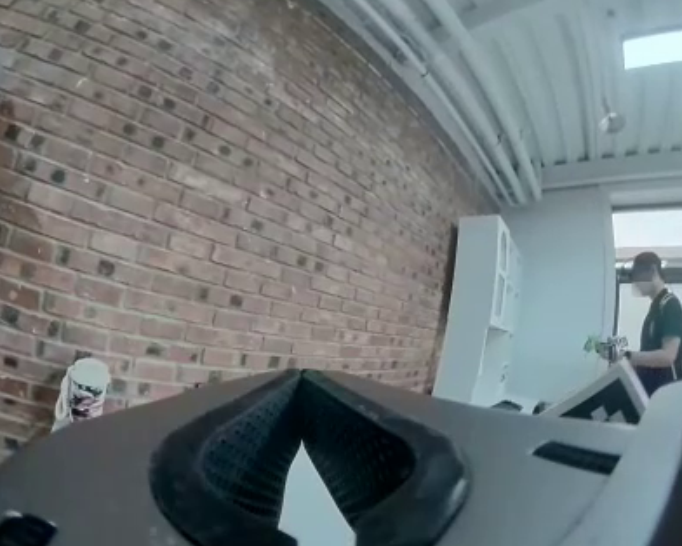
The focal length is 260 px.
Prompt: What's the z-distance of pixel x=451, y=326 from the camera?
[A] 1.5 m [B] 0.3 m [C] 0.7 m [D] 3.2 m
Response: A

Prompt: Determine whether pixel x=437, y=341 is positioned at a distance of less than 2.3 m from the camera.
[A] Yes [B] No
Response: A

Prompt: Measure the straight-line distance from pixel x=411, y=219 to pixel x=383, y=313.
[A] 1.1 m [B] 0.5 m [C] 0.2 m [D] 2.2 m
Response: B

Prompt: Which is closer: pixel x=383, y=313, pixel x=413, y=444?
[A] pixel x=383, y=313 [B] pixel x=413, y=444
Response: B

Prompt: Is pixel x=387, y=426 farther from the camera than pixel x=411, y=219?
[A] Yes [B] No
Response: B

